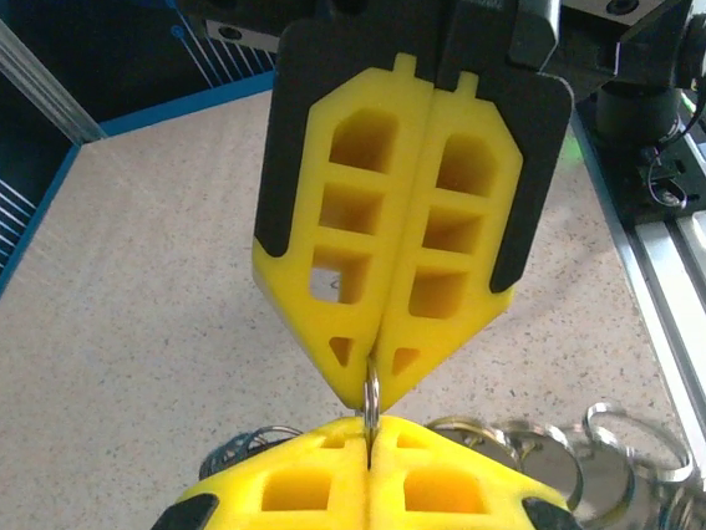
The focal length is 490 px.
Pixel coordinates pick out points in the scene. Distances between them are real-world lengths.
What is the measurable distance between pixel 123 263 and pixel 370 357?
1.837ft

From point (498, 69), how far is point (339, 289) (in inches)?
1.87

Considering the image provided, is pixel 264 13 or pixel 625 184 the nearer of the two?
pixel 264 13

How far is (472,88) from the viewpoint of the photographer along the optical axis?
0.264 feet

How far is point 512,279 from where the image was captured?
9.1cm

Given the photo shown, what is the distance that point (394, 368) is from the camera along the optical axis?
0.09 metres

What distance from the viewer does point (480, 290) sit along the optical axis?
0.09 m

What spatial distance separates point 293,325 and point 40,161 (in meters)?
0.85

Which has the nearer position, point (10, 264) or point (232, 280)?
point (232, 280)

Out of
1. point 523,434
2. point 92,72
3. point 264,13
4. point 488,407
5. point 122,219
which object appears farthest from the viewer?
point 92,72

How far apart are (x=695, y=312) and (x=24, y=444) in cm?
59.0

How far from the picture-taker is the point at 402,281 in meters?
0.09

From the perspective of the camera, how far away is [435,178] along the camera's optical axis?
0.08 metres

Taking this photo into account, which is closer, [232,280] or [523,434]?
[523,434]

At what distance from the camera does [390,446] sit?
0.254 ft

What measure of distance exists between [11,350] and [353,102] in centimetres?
62.8

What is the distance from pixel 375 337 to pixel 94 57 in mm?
828

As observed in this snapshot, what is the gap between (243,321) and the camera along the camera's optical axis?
46.4cm

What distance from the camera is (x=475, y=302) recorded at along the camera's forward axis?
91 millimetres

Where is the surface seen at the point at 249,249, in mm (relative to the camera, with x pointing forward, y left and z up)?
(520, 110, 17)

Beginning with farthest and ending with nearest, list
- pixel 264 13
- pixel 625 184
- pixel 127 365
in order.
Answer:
pixel 127 365 → pixel 625 184 → pixel 264 13

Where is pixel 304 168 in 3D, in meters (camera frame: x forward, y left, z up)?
(0.080, 0.008, 0.016)

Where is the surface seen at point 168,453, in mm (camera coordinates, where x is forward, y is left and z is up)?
(409, 156, -159)
